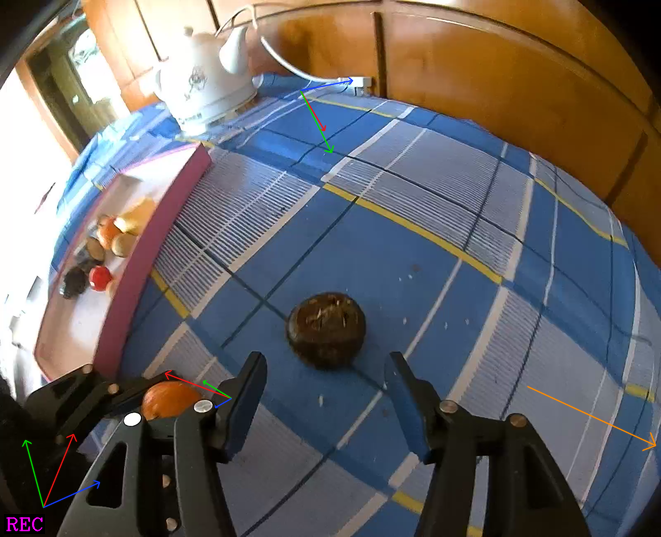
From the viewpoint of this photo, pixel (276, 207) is 8.2 inches away.
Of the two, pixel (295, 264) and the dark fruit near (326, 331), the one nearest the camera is the dark fruit near (326, 331).
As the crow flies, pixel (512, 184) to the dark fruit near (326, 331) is 9.3 inches.
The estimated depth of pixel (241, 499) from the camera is 4.3 inches.
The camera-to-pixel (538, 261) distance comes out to 6.0 inches.
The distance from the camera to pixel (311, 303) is 5.6 inches.
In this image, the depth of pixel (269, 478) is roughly 4.6 inches.
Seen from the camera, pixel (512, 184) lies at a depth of 7.5 inches.
